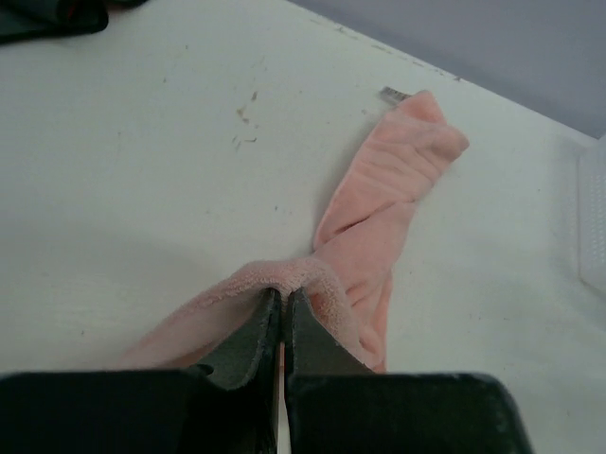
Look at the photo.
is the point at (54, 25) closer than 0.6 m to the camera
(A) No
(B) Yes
(B) Yes
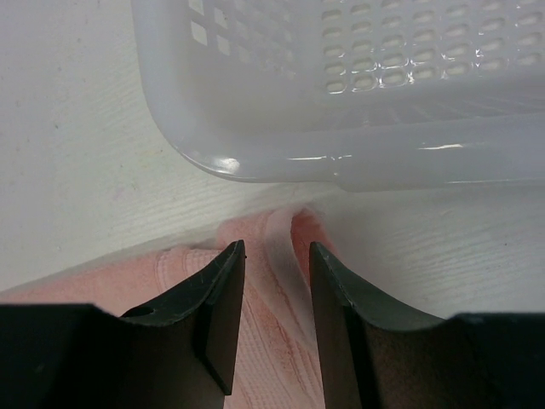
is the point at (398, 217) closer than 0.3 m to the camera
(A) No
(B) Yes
(B) Yes
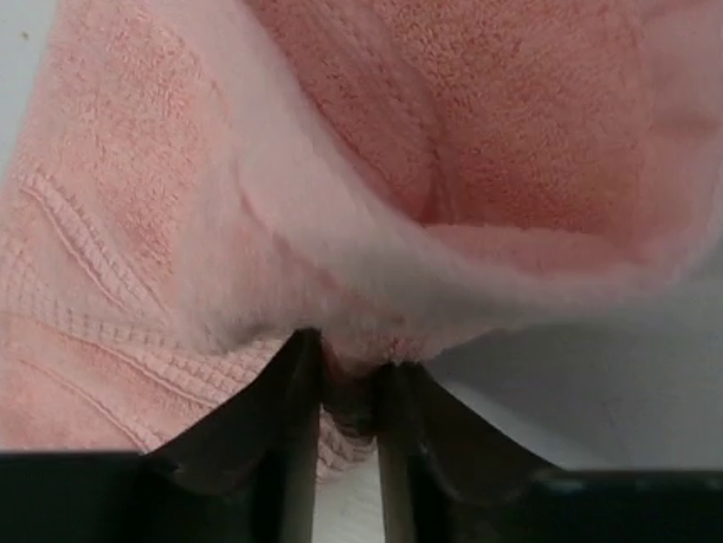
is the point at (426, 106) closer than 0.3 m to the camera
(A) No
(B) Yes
(B) Yes
